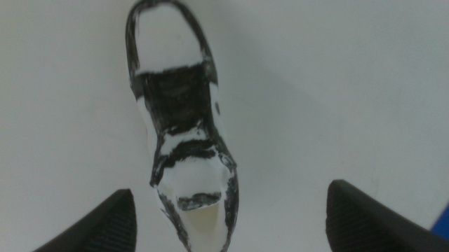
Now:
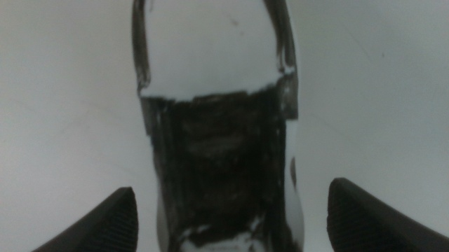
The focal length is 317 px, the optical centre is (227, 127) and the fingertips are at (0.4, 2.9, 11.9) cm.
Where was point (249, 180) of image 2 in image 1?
[193, 105]
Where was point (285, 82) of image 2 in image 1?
[206, 63]
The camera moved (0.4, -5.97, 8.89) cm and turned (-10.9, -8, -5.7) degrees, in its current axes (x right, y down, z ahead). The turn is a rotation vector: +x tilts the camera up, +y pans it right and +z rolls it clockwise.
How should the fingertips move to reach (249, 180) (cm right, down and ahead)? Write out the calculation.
Match in image 1: (193, 105)
Lens distortion: small
Without the rotation = (193, 105) rotated by (10.9, 8, 5.7) degrees = (243, 42)
Disparity in y = 42 - 180 = -138 px
Pixels from centre = 42 - 127 = -85 px
Depth = (focal length * move down - pixels from centre * move ahead) / disparity = (317 * (-5.97) - (-85) * 8.89) / (-138) = (-1892.49 - (-755.65)) / (-138) = -1136.84 / (-138) = 8.2 cm
Right of the camera = (x - centre x) * depth / focal length = (249 - 227) * 8.2 / 317 = 0.6 cm
Down from the camera = (y - centre y) * depth / focal length = (180 - 127) * 8.2 / 317 = 1.4 cm
From the fingertips = (right, down, depth) - fingertips = (0.6, 1.4, 8.2) - (0.4, 2.9, 11.9) = (0.2, -1.5, -3.7) cm
Is that point where the fingertips would close? no
